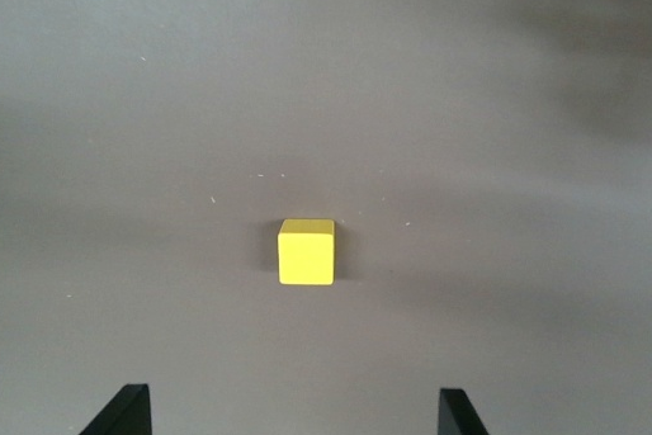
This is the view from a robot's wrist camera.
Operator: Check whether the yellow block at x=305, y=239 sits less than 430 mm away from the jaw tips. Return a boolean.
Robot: true
